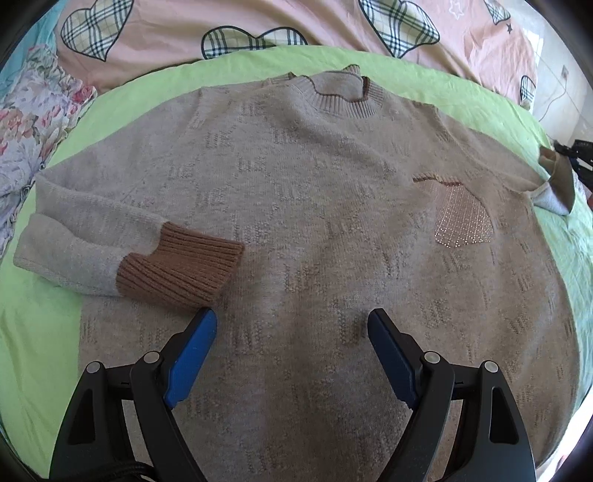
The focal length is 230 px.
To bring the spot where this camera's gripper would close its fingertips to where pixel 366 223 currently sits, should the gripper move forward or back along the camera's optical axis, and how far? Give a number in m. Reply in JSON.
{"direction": "forward", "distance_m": 0.024}

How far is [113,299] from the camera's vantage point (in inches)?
4.85

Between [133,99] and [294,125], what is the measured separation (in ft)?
0.945

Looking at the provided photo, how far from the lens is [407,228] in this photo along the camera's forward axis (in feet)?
0.494

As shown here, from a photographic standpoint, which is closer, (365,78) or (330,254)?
(330,254)

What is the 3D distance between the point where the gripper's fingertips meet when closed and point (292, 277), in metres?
0.019

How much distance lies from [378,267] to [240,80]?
313 millimetres

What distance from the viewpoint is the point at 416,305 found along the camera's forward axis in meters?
0.129

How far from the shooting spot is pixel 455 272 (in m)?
0.142

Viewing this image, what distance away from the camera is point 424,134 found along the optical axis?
234 millimetres

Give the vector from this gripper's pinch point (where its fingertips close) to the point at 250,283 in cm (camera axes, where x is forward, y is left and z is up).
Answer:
(0.4, 2.5, 1.5)

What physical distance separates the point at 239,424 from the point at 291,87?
28.5cm

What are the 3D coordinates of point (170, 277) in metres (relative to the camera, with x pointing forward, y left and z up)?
(0.115, 0.068, -0.016)

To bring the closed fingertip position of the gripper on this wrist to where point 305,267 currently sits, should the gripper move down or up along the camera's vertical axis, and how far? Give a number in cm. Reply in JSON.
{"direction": "up", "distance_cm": 2.4}

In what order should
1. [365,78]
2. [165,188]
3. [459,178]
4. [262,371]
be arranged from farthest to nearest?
[365,78], [459,178], [165,188], [262,371]

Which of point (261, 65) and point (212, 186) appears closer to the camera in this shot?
point (212, 186)

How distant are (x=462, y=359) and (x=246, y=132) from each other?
262 mm

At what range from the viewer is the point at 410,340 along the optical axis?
7.9cm

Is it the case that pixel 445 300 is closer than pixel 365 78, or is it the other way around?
pixel 445 300

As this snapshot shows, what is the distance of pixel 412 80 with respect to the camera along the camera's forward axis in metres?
0.303

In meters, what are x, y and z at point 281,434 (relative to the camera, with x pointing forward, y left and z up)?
(0.091, 0.005, -0.096)

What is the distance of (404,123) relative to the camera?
24.1 centimetres

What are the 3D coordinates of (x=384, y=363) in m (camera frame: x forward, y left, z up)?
(0.084, -0.040, -0.049)

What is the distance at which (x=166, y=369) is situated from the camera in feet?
0.207

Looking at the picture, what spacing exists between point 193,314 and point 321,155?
164mm

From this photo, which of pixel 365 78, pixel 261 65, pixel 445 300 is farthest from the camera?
pixel 261 65

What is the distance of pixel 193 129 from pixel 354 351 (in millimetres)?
247
